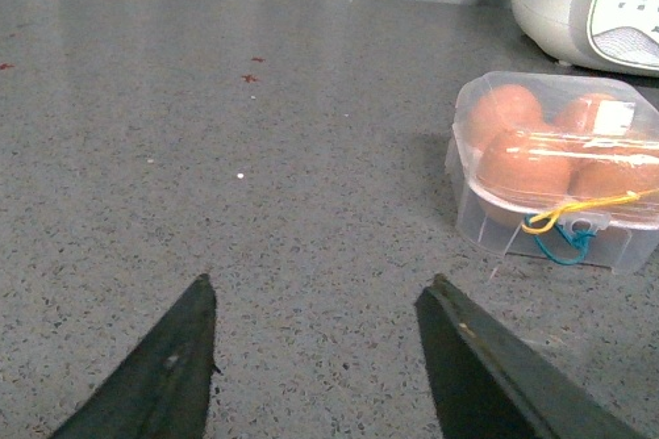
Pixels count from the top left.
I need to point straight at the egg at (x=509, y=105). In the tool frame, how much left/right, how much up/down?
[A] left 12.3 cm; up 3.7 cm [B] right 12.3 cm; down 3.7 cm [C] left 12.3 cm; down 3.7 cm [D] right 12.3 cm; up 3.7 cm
B

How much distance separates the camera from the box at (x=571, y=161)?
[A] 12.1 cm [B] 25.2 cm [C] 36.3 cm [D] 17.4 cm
B

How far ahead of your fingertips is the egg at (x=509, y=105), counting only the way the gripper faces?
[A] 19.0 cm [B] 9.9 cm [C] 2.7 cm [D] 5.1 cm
A

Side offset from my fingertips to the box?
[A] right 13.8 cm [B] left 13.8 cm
A

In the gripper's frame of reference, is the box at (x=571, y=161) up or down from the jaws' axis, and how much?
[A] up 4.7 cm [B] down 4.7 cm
B

